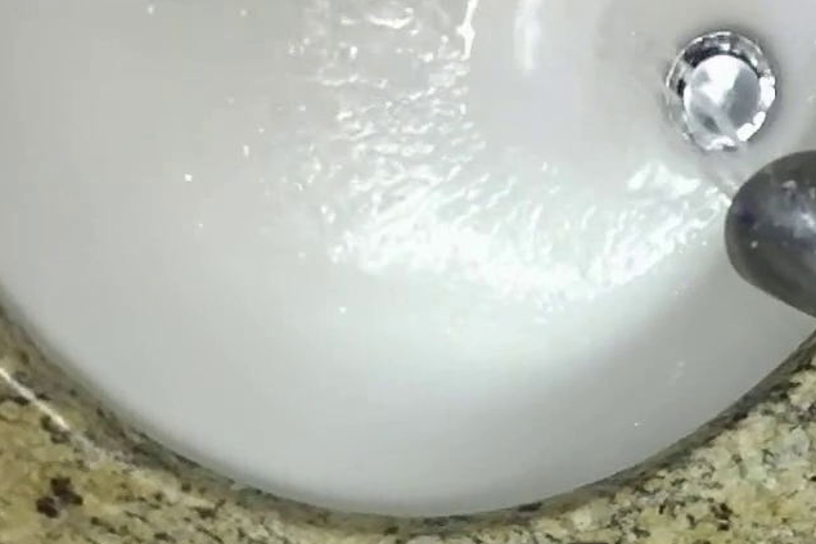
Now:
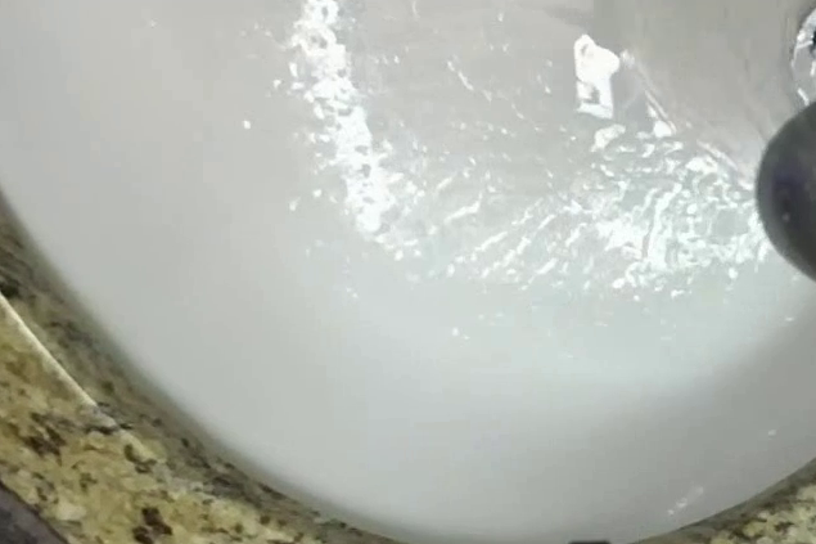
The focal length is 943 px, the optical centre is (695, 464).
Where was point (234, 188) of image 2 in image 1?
[141, 165]
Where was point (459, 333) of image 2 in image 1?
[359, 312]
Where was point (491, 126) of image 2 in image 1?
[389, 121]
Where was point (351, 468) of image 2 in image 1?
[264, 438]
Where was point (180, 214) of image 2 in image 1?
[90, 188]
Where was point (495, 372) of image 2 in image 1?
[395, 349]
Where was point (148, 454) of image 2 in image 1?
[65, 424]
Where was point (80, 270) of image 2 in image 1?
out of view
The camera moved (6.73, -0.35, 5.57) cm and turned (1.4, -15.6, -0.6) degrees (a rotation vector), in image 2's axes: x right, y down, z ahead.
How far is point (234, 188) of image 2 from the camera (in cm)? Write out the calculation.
In image 1: (141, 165)
Lens distortion: small
Corrected for the turn = (141, 165) rotated by (-1.4, 15.6, 0.6) degrees = (450, 217)
Disparity in x = 450 - 234 = 216 px
Pixels from centre = 450 - 695 = -245 px
Depth = (focal length * move right - pixels from centre * move ahead) / disparity = (943 * 6.73 - (-245) * 5.57) / 216 = (6346.39 - (-1364.65)) / 216 = 7711.04 / 216 = 35.7 cm
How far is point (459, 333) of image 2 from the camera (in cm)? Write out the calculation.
In image 1: (359, 312)
Lens distortion: small
Corrected for the turn = (359, 312) rotated by (-1.4, 15.6, 0.6) degrees = (631, 341)
Disparity in x = 631 - 459 = 172 px
Pixels from centre = 631 - 695 = -64 px
Depth = (focal length * move right - pixels from centre * move ahead) / disparity = (943 * 6.73 - (-64) * 5.57) / 172 = (6346.39 - (-356.48)) / 172 = 6702.87 / 172 = 39.0 cm
